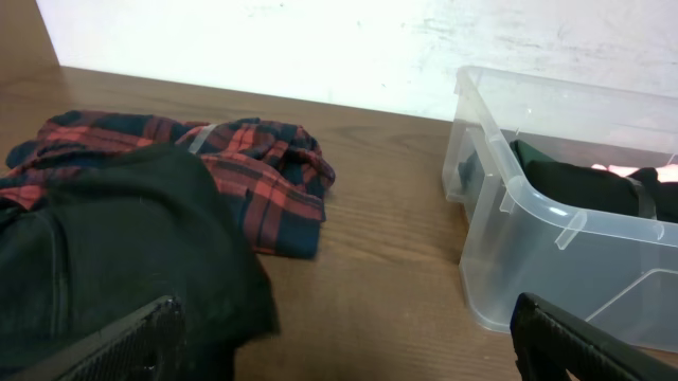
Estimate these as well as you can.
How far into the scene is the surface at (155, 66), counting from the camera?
0.606 m

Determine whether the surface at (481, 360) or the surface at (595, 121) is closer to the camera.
the surface at (481, 360)

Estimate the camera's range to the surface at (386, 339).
0.260 m

